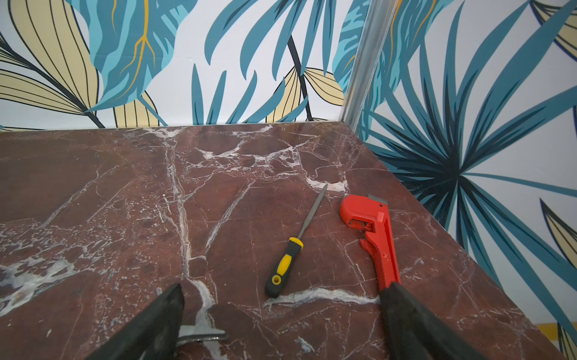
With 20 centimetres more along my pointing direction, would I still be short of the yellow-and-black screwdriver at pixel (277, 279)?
No
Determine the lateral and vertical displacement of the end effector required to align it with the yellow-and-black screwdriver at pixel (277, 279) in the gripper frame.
0.7 centimetres to the left, 7.7 centimetres down
